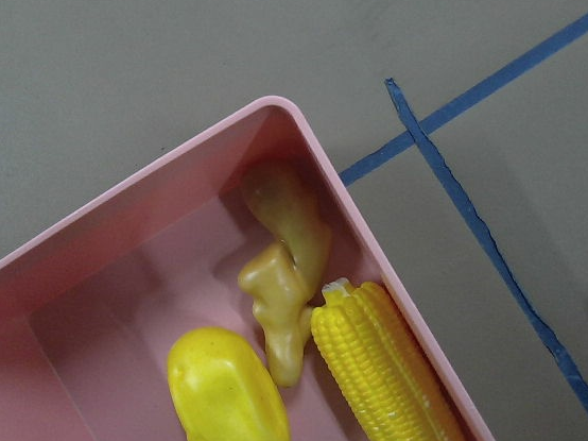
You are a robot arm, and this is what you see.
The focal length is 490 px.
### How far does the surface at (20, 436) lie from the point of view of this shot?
28.3cm

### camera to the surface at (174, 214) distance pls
31.0cm

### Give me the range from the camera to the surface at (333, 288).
28.3cm

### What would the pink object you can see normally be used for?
It is normally used for holding or storing things.

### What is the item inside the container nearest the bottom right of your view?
It is a yellow ear of corn, which looks like a toy.

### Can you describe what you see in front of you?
A pink bin on a grey surface holds an ear of corn that looks like a toy, a smooth yellow rounded object and lumpy tan-brown shapes, with strips of blue tape crossing on the surface outside it.

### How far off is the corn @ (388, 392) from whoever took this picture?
26.3cm

